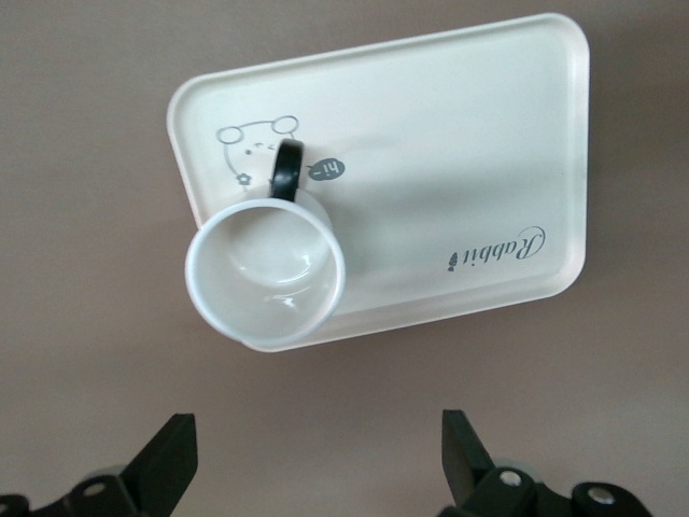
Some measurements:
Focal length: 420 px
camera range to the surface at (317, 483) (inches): 16.6
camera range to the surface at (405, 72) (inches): 11.9
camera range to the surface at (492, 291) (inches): 14.6
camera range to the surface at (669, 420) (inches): 17.3
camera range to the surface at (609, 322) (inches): 15.4
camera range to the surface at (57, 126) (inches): 11.5
